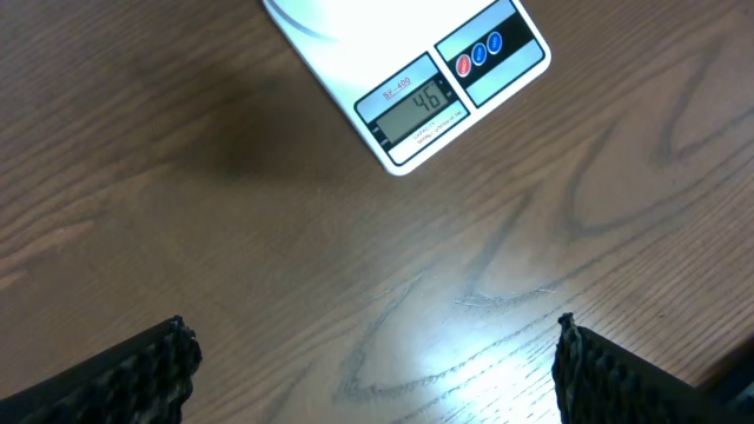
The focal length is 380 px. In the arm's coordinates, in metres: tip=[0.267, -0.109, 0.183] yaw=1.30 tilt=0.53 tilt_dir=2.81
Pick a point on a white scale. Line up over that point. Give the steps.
White scale: at (420, 63)
Where the gripper would land: (368, 277)
Error right in the image ≈ 0.035 m
Error up in the image ≈ 0.153 m
Image right, in the arm's axes = (cos(yaw), sin(yaw)) = (cos(1.30), sin(1.30)) = (0.267, 0.964)
Image up, in the arm's axes = (-sin(yaw), cos(yaw)) = (-0.964, 0.267)
Move = error right * image right + error up * image up = 0.035 * (0.267, 0.964) + 0.153 * (-0.964, 0.267) = (-0.138, 0.075) m
Target = tip + move = (0.267, -0.109) + (-0.138, 0.075) = (0.129, -0.034) m
Distance to move = sqrt((-0.138)^2 + 0.075^2) = 0.157 m
Lined up already (within 0.02 m)? 0.157 >= 0.02, so no
